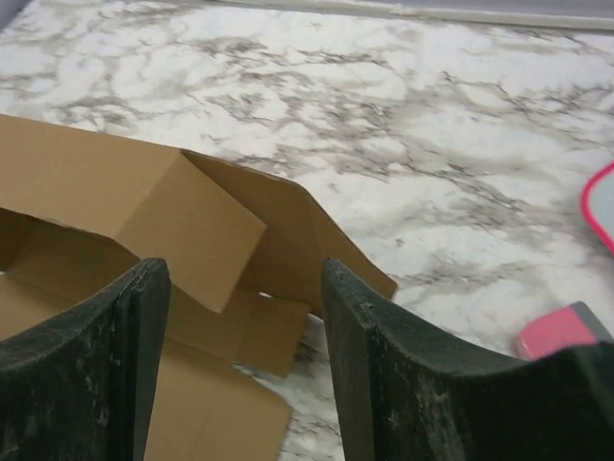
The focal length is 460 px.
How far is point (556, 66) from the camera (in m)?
0.446
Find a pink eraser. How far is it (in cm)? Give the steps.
Position in the image: (568, 328)
Edges: (517, 340), (599, 320)
Size in pixels = sqrt((599 - 517)^2 + (340 - 320)^2) = 84 px
Real size: about 5.3 cm
Depth = focal length * real size / size in pixels = 460 * 5.3 / 84 = 29.0 cm
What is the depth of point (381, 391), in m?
0.073
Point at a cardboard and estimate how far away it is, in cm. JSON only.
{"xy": [61, 202], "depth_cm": 22.3}
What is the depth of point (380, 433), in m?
0.073
